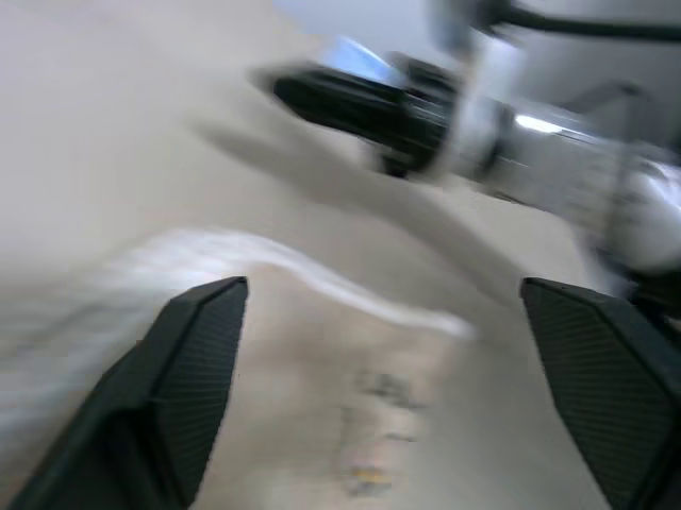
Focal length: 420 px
Find the depth of the point at (612, 203). Measure in mm. Answer: About 217 mm.
What depth does the camera see the point at (652, 359) at? Measure in mm. Answer: About 63 mm.
quick q: the point at (162, 362) farther from cam than the point at (511, 157)? (Y/N) Answer: N.
Which one is less deep in the scene, the point at (602, 351) or the point at (503, 151)? Answer: The point at (602, 351).
